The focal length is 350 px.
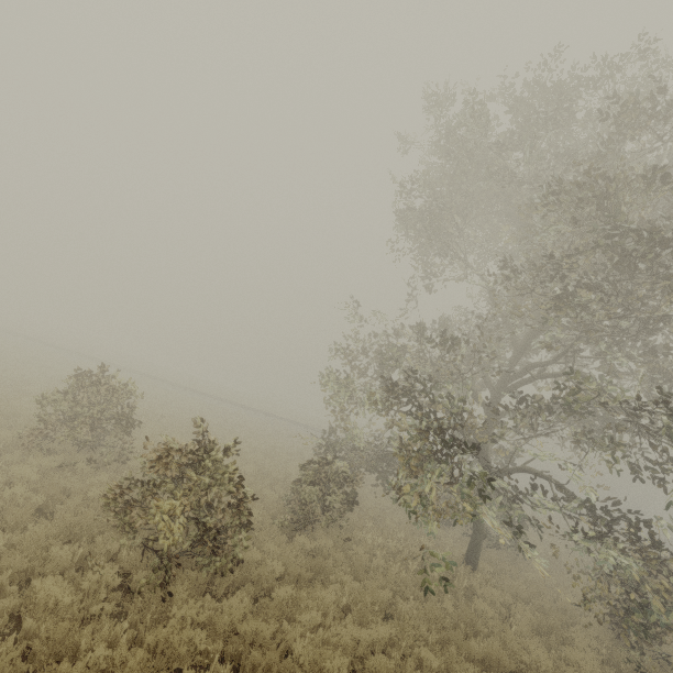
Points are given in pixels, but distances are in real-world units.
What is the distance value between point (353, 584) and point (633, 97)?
13.6 metres

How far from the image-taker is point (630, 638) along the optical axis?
10.6 metres

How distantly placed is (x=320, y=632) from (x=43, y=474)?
341 inches

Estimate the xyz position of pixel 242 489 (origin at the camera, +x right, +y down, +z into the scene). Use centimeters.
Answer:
(-207, 339, 781)

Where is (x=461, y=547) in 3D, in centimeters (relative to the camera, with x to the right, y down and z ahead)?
(536, 905, 1526)

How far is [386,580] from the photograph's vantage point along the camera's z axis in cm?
986

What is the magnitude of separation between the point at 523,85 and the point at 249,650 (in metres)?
18.6

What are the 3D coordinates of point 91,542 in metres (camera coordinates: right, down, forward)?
(-5.56, 4.68, 8.06)

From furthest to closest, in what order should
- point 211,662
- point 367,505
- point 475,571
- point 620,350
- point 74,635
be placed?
point 367,505, point 475,571, point 620,350, point 211,662, point 74,635

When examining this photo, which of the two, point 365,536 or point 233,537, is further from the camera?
point 365,536

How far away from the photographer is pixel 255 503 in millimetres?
12677

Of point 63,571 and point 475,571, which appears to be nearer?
point 63,571

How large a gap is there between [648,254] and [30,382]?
2602 cm

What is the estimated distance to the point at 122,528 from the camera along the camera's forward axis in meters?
7.94

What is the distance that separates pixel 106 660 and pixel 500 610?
10635 millimetres

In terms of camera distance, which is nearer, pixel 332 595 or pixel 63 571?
pixel 63 571

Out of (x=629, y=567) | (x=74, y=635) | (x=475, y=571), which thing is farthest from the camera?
(x=475, y=571)

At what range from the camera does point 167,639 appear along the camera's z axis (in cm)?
548

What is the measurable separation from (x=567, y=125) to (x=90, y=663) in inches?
668

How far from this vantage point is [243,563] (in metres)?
8.81

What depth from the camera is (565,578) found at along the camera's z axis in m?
15.2

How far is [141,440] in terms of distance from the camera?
51.3 feet
